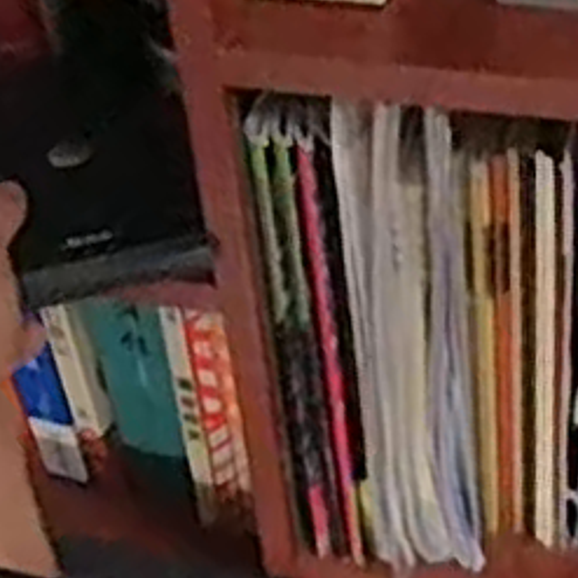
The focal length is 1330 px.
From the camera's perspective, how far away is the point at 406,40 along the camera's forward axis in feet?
1.634

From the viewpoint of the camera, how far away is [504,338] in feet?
2.022

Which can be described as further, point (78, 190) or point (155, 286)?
point (78, 190)

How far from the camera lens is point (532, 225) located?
56.5 centimetres

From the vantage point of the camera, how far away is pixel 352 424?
637 mm

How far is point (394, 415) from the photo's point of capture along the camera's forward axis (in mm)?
636

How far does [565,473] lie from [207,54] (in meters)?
0.290

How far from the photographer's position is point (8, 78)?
685 millimetres

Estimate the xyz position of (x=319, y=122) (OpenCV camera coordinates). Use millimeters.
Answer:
(12, -65, 520)

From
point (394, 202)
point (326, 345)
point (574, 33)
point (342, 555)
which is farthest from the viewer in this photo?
point (342, 555)

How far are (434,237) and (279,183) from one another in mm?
69

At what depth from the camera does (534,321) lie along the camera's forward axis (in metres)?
0.601

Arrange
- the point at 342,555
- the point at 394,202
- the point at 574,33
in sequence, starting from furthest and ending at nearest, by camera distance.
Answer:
the point at 342,555, the point at 394,202, the point at 574,33

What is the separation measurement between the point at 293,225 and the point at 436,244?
61 millimetres

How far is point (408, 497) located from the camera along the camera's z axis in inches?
26.36

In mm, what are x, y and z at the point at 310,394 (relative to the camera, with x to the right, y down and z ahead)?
(10, 50, 626)

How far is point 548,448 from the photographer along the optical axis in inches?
25.67

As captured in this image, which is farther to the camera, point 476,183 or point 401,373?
point 401,373

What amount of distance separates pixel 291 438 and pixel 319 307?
0.095 metres

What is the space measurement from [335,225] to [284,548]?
22.6 cm

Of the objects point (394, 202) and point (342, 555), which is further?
point (342, 555)

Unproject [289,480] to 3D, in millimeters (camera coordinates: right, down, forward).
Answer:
(0, 97, 672)

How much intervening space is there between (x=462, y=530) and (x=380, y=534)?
43 millimetres
